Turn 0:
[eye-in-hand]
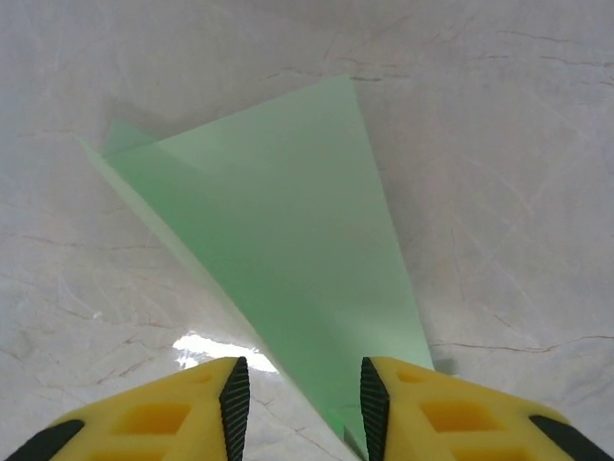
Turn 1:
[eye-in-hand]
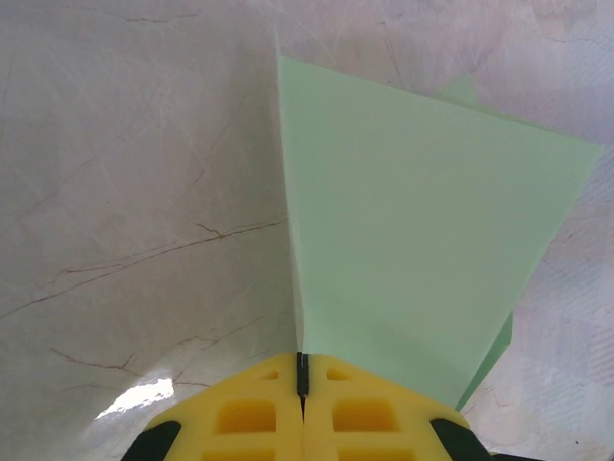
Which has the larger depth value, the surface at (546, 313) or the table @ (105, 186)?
The surface at (546, 313)
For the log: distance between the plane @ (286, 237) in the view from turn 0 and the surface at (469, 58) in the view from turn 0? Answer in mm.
Approx. 73 millimetres
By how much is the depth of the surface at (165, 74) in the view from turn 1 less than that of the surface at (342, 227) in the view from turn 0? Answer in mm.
28 millimetres
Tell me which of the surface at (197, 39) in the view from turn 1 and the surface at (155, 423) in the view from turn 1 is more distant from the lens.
The surface at (197, 39) in the view from turn 1
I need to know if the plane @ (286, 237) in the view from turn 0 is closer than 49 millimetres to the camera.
No
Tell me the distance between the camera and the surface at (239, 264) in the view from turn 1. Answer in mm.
Approx. 111 millimetres
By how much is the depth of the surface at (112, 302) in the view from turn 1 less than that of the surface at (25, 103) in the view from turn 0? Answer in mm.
23 millimetres
